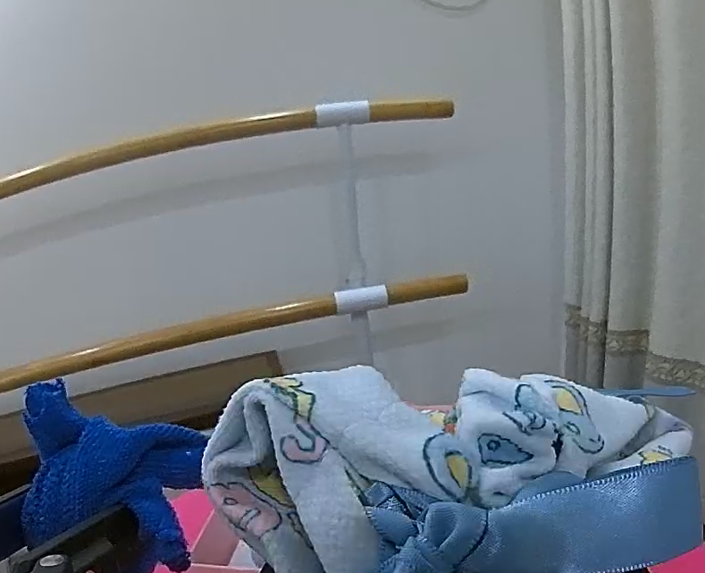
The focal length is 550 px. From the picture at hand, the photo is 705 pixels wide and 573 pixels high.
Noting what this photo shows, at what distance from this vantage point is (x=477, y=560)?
0.232ft

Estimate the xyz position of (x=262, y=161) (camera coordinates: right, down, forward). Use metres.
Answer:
(-0.239, -0.331, 1.412)

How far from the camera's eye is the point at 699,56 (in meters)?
0.893

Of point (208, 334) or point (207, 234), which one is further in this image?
point (207, 234)

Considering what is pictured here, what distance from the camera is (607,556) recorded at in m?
0.067

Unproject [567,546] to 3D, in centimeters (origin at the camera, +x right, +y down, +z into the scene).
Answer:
(3.1, 3.7, 6.9)

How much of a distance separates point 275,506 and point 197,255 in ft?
4.676

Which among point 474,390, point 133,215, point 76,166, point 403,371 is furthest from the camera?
point 403,371

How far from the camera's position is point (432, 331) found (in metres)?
1.644

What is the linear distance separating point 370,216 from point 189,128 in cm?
55.7

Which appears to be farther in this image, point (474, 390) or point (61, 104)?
point (61, 104)

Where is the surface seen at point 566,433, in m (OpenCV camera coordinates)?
(0.037, 0.025, 0.088)

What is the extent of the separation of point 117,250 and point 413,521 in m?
1.489

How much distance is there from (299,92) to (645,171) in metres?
0.870

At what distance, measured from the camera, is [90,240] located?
139.3cm

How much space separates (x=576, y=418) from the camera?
0.297 feet

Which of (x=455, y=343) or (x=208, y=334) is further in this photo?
(x=455, y=343)

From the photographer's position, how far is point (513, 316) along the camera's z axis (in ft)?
5.495

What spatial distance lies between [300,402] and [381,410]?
1.4 centimetres

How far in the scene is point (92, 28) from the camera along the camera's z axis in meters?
1.237

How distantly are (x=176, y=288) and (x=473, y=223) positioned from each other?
33.31 inches

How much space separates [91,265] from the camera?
55.43 inches

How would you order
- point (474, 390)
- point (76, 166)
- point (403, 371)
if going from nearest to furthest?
point (474, 390) → point (76, 166) → point (403, 371)
